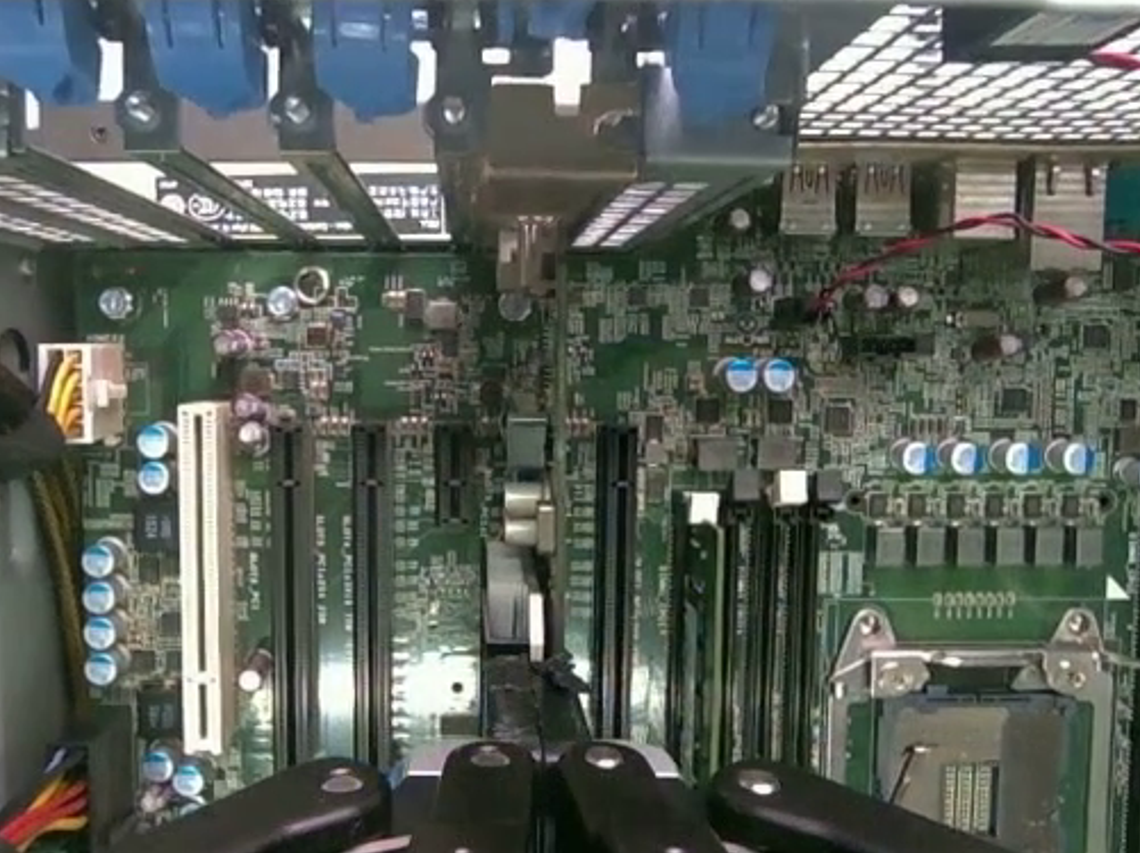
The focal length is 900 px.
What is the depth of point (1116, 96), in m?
0.153
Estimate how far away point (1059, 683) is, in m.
0.228
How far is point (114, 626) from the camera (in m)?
0.223
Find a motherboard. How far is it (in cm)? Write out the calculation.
Position in the image: (833, 540)
Endpoints: (85, 489), (1138, 557)
Span in pixels = √((1138 - 85)² + (557 - 489)²) = 1055 px
Real span ≈ 27.4 cm
Distance from the camera = focal length × real span / span in pixels = 900 × 27.4 / 1055 = 23.4 cm
